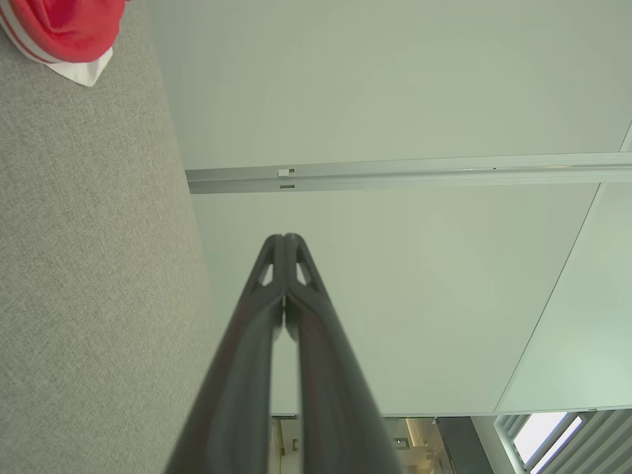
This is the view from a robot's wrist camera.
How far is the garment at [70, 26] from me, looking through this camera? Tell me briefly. The distance from the camera to the garment at [70, 26] is 12.7 cm.
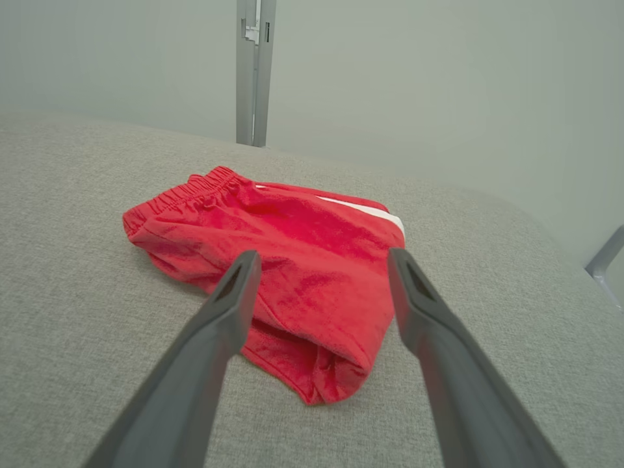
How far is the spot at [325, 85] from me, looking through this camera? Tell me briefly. The distance from the camera to the spot at [325, 85] is 64.5 cm.
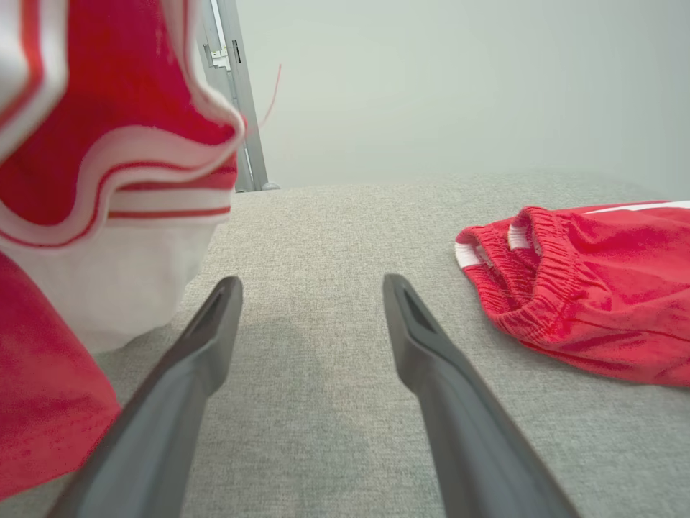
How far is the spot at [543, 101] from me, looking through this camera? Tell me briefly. The distance from the camera to the spot at [543, 101] is 63.3 cm.
